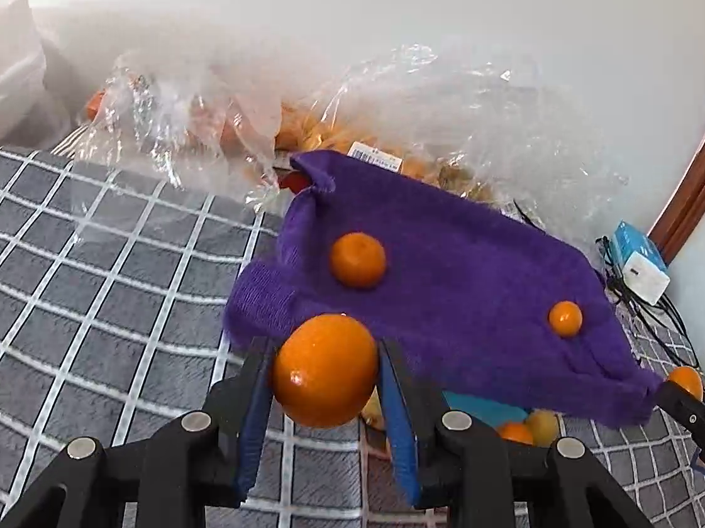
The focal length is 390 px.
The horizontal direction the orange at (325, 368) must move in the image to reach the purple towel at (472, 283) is right.
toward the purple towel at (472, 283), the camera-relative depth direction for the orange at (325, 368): farther
